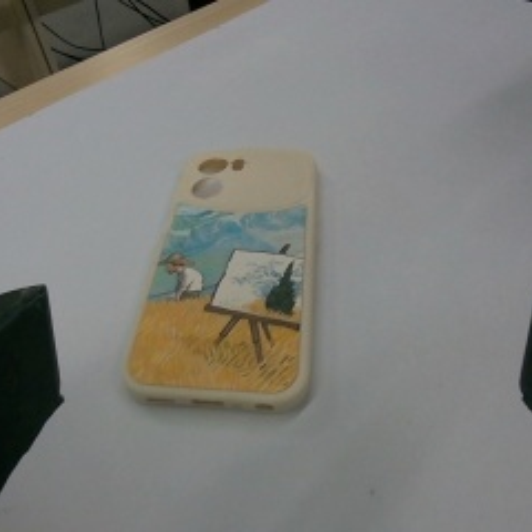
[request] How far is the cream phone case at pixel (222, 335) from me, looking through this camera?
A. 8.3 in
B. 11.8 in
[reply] A
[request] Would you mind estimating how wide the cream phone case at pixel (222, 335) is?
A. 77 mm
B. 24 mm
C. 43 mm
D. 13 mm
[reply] A
